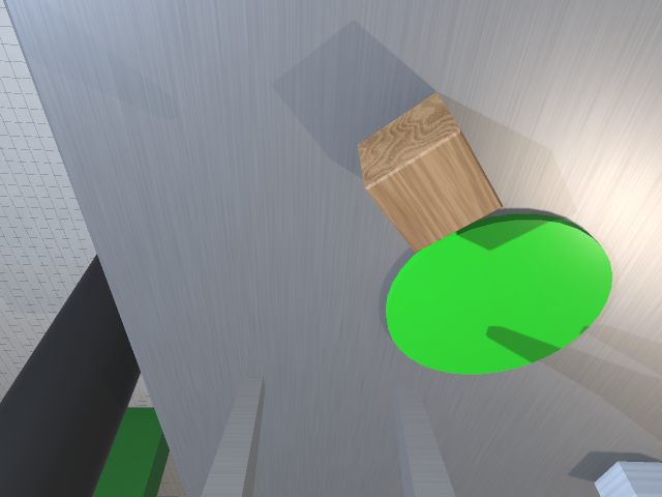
**How far in the gripper's pointing direction does the cube @ <425, 175> lie beyond the fingertips? Answer in a sentence.**
For the fingertips to be even with the cube @ <425, 175>, the arm must advance 3.8 cm.

**fingers to the coaster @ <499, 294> how far
Answer in a sentence.**
From the end effector fingertips to the coaster it is 10.2 cm.

**Robot, how far forward along the gripper's pointing direction is pixel <375, 384> from your fingertips? Answer in a sentence.**
Measured along the approach axis, the fingertips are short of pixel <375, 384> by 6.9 cm.

**Is the cube @ <425, 175> leftward or rightward of the gripper? Answer in a sentence.**
With the gripper as reference, the cube @ <425, 175> sits to the right.

**Teleop check — nudging the hand 5.2 cm forward, would it still be short of pixel <522, 311>? Yes or no?**
yes

**pointing line of jaws within 2 cm of pixel <412, 109>
Yes or no?**
no

